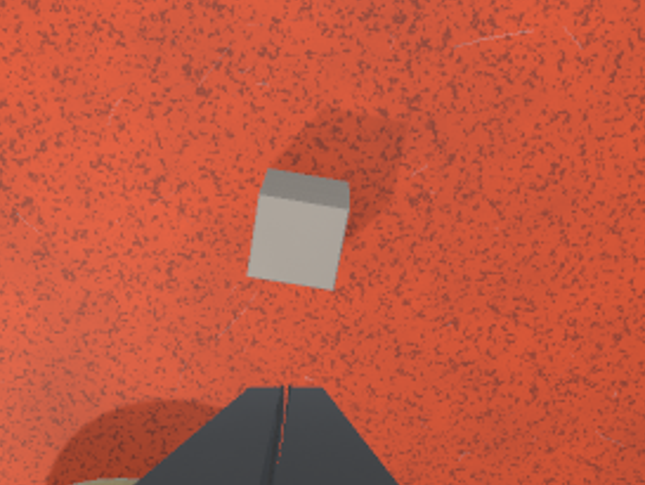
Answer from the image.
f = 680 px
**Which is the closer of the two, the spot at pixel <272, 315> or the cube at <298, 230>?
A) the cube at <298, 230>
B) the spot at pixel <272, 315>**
A

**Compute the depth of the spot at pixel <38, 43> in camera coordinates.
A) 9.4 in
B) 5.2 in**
A

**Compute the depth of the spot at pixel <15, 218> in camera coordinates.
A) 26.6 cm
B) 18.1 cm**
A

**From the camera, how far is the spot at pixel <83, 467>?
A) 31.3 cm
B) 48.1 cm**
A

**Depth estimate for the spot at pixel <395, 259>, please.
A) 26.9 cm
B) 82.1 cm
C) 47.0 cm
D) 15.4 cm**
A

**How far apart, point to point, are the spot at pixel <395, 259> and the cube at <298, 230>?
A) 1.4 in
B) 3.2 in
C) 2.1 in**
C

